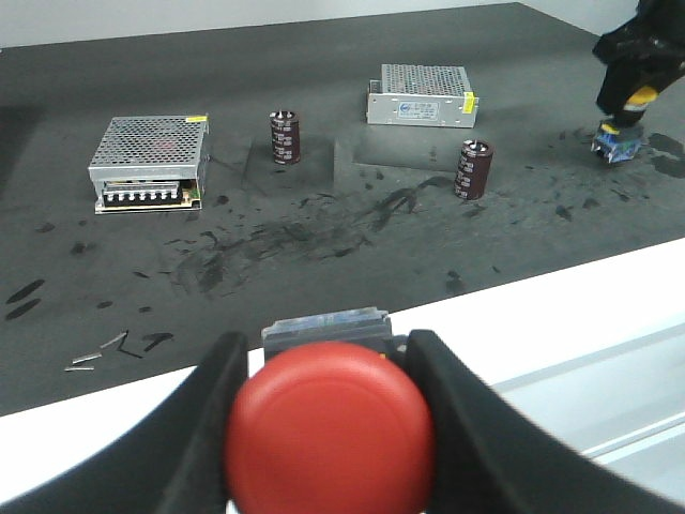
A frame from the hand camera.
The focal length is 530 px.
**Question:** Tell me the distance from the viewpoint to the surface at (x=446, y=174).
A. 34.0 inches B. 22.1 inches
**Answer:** B

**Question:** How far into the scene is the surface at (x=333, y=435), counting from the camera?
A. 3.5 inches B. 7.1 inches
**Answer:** A

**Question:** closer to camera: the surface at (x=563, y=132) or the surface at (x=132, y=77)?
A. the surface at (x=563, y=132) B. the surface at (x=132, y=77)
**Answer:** A

